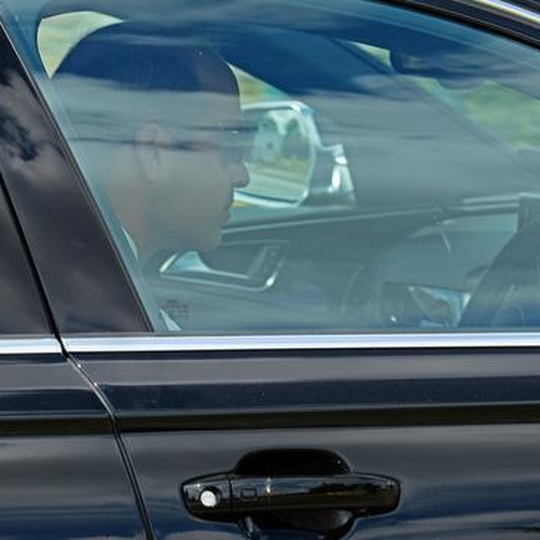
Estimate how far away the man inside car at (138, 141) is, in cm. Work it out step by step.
Edges: (140, 29), (140, 261)
Real size ≈ 24.3 cm
Size in the image = 261 - 29 = 232 px
Focal length ≈ 5450 px
Depth = focal length · real size / size in the image = 5450 · 24.3 / 232 = 570.8 cm
